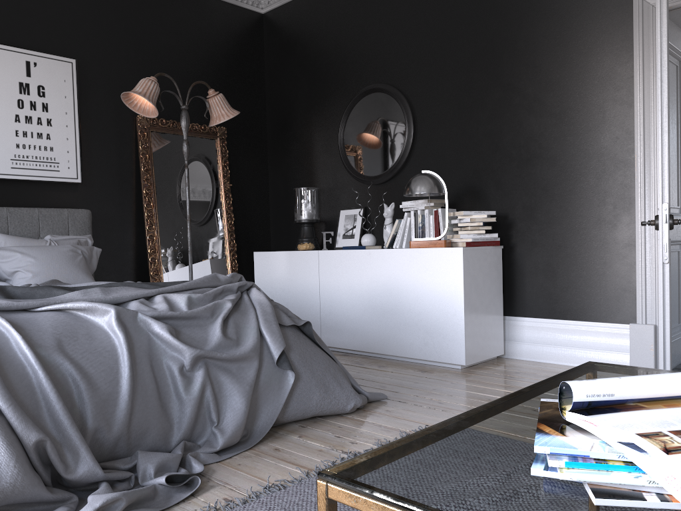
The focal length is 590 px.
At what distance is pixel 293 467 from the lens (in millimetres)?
2469

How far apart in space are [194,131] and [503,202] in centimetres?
313

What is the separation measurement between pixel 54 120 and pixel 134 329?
10.1ft

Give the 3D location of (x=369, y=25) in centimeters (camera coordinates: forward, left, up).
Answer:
(550, -27, 225)

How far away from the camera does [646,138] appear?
388 cm

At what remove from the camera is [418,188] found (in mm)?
4354

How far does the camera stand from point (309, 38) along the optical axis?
19.9ft

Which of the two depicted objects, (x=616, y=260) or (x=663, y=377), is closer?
(x=663, y=377)

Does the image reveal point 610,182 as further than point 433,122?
No

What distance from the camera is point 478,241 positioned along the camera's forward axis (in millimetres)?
4393

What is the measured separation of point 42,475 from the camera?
2.10 metres

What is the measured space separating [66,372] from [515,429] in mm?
1889

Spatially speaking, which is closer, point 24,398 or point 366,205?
point 24,398

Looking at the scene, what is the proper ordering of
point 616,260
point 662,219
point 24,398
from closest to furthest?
point 24,398
point 662,219
point 616,260

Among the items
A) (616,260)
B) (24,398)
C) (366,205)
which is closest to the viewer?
(24,398)

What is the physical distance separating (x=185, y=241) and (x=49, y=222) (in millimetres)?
1283

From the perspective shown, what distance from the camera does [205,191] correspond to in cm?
594

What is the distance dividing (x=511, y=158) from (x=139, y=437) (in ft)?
11.1

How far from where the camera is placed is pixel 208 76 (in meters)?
6.06

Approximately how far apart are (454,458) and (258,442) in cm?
199

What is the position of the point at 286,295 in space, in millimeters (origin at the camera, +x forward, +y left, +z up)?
(5509, 506, -266)

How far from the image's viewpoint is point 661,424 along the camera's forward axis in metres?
0.79

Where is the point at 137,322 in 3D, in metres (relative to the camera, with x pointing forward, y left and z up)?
(2.69, 0.92, -0.25)
